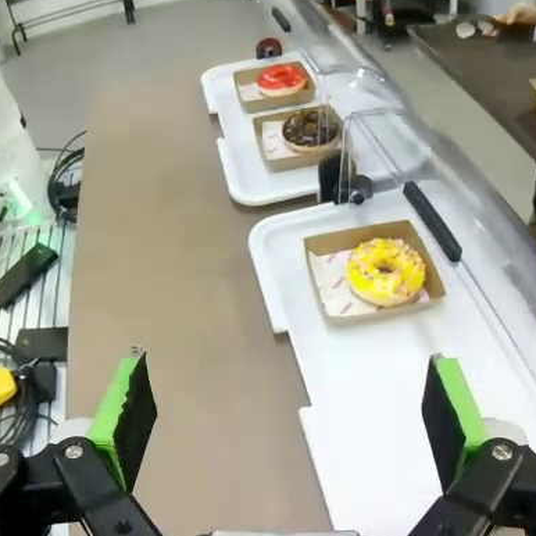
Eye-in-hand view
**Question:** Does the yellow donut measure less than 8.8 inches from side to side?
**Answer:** yes

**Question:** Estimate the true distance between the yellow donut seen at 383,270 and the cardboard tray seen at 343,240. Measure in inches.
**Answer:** 2.6

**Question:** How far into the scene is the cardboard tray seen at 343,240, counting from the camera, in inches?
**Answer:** 25.1

